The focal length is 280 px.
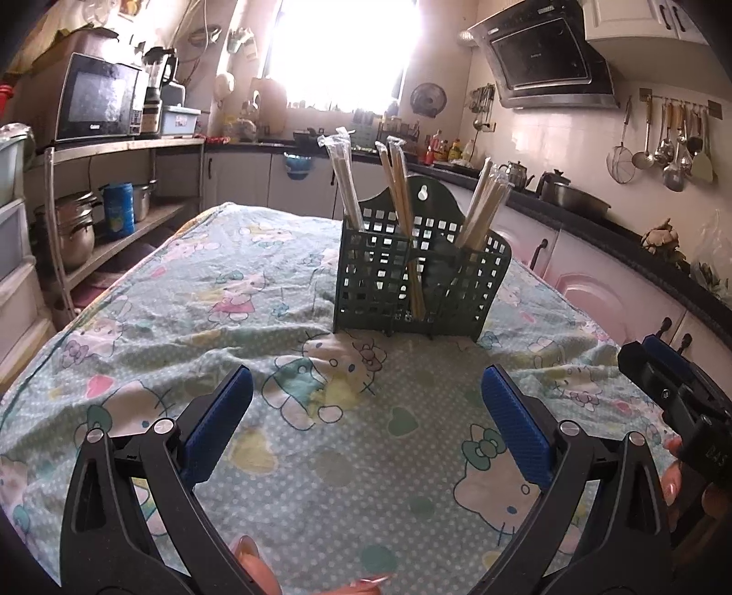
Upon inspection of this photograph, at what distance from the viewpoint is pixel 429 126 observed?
1959 millimetres

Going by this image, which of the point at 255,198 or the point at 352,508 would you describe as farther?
the point at 255,198

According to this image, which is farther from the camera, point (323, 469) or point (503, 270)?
point (503, 270)

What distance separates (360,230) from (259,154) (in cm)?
152.4

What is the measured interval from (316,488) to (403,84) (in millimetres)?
2452

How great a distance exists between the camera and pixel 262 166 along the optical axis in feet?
4.809

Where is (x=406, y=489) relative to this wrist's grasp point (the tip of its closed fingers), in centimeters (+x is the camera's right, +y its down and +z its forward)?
(2.7, 9.1, 1.5)

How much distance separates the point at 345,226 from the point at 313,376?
132 mm

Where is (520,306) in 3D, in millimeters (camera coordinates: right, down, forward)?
(261, 25, 425)

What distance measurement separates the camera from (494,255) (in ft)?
0.889

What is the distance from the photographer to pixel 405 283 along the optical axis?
27.9 cm

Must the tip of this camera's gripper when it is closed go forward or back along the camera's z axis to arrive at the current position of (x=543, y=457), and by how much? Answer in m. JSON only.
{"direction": "back", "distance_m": 0.076}

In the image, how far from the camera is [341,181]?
0.230m

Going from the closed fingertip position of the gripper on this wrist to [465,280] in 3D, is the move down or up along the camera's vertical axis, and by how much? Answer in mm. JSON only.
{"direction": "up", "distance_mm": 47}

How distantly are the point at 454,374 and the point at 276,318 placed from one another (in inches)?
7.47

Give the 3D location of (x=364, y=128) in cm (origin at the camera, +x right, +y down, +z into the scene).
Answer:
(-0.4, -126.4, 193.2)

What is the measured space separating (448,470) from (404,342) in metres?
0.149

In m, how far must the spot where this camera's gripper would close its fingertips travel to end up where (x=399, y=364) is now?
0.135

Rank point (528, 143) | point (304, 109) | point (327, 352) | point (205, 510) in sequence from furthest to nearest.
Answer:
point (304, 109)
point (528, 143)
point (327, 352)
point (205, 510)

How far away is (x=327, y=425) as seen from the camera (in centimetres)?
18.4

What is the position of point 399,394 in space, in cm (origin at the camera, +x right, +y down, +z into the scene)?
(2.8, 8.5, 22.3)

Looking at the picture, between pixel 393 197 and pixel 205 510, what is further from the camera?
pixel 393 197

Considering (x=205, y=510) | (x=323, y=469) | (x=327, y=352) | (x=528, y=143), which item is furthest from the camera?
(x=528, y=143)

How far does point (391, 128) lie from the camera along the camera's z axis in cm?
190.4

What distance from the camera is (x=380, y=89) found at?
187.4 cm

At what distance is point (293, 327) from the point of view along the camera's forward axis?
0.885 ft

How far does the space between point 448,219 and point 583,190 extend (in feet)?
3.742
